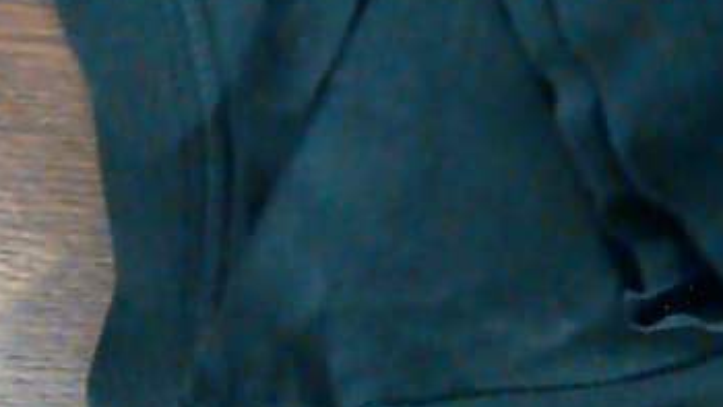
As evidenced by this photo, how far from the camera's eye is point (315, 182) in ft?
0.376

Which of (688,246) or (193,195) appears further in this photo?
(688,246)

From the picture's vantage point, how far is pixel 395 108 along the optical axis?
11.6 centimetres

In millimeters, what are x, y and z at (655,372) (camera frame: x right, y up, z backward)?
(60, -35, -138)

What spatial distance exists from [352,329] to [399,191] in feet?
0.087

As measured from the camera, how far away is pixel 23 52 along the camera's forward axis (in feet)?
0.326

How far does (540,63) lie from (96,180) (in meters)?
0.078

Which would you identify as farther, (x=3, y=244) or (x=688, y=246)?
(x=688, y=246)

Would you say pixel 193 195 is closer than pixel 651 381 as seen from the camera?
Yes

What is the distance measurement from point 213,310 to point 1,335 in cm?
3.6

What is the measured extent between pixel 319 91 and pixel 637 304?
75 mm

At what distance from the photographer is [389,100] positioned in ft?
0.378

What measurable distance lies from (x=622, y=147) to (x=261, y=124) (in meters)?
0.067

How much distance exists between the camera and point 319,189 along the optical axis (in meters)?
0.115

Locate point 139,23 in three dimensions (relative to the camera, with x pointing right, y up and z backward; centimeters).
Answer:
(-3.4, 2.7, -10.2)

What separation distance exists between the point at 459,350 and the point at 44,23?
0.090 m

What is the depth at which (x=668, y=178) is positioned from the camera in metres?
0.129

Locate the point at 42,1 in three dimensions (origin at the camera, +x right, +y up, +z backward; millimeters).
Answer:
(-47, 30, -98)

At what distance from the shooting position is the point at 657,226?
13.0cm

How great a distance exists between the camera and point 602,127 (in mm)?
125

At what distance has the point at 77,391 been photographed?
0.116 m
